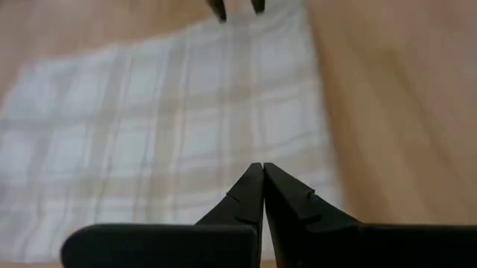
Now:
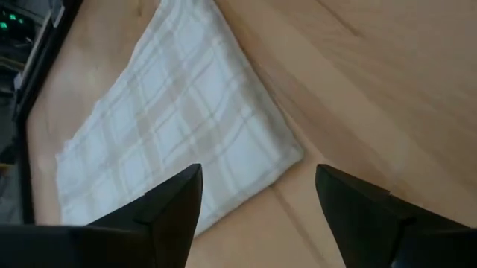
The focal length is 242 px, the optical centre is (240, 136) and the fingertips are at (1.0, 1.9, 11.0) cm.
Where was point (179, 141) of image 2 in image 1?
[209, 151]
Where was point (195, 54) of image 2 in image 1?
[274, 79]
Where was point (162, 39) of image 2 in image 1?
[237, 37]
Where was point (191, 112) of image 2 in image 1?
[242, 130]
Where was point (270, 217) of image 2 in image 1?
out of view
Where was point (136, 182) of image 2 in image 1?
[125, 163]
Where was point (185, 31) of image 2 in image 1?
[270, 48]
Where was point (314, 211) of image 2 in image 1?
out of view
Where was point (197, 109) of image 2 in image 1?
[250, 132]
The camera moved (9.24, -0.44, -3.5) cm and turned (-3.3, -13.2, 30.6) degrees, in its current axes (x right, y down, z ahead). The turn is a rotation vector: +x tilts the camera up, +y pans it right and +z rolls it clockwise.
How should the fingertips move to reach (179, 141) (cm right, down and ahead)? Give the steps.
In image 1: (209, 151)
Lens distortion: small
With the camera's turn undone = (209, 151) rotated by (3.3, 13.2, -30.6) degrees = (271, 137)
Parallax in x = 271 - 179 = 92 px
Pixels from centre = 271 - 240 = 31 px
Depth = (focal length * move right - pixels from centre * move ahead) / parallax = (242 * 9.24 - 31 * (-3.5)) / 92 = (2236.08 - (-108.5)) / 92 = 2344.58 / 92 = 25.5 cm
Right of the camera = (x - centre x) * depth / focal length = (179 - 240) * 25.5 / 242 = -6.4 cm
Down from the camera = (y - centre y) * depth / focal length = (141 - 136) * 25.5 / 242 = 0.5 cm
From the fingertips = (right, down, depth) - fingertips = (-6.4, 0.5, 25.5) - (1.0, 1.9, 11.0) = (-7.4, -1.4, 14.5) cm
Would the fingertips close on that exact spot? no
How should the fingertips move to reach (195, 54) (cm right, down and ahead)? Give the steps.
In image 1: (274, 79)
Lens distortion: small
With the camera's turn undone = (274, 79) rotated by (3.3, 13.2, -30.6) degrees = (291, 37)
Parallax in x = 291 - 195 = 96 px
Pixels from centre = 291 - 240 = 51 px
Depth = (focal length * move right - pixels from centre * move ahead) / parallax = (242 * 9.24 - 51 * (-3.5)) / 96 = (2236.08 - (-178.5)) / 96 = 2414.58 / 96 = 25.2 cm
Right of the camera = (x - centre x) * depth / focal length = (195 - 240) * 25.2 / 242 = -4.7 cm
Down from the camera = (y - centre y) * depth / focal length = (54 - 136) * 25.2 / 242 = -8.5 cm
From the fingertips = (right, down, depth) - fingertips = (-4.7, -8.5, 25.2) - (1.0, 1.9, 11.0) = (-5.7, -10.4, 14.2) cm
Would the fingertips close on that exact spot? no
